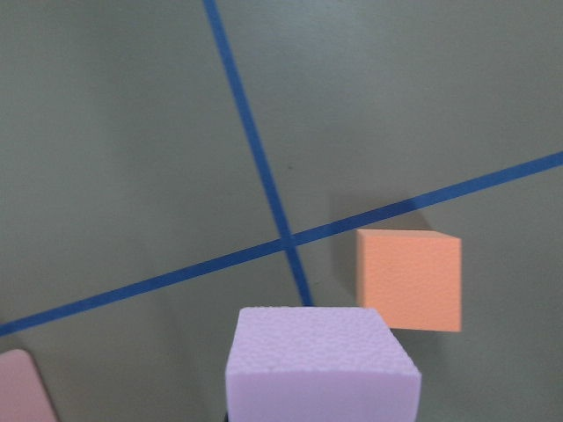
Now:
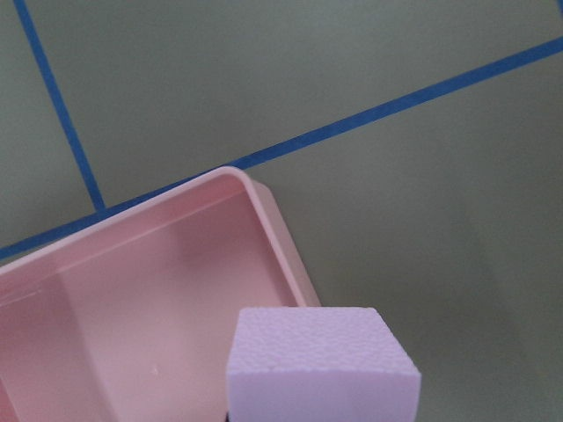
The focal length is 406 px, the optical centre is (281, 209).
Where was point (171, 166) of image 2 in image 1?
out of view
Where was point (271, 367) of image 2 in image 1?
moved
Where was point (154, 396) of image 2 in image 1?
out of view
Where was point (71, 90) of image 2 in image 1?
out of view
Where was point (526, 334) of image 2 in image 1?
out of view
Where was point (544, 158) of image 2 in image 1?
hidden
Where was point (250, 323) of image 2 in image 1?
moved
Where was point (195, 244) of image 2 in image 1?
out of view
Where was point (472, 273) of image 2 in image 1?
out of view
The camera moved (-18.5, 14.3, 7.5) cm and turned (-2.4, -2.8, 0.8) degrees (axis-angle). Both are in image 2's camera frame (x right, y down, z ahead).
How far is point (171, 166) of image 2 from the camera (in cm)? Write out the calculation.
Match in image 1: out of view, so can't triangulate
Estimated depth ~ 32.4 cm
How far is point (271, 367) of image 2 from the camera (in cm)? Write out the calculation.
Match in image 1: it moved, so can't triangulate
Estimated depth ~ 10.7 cm
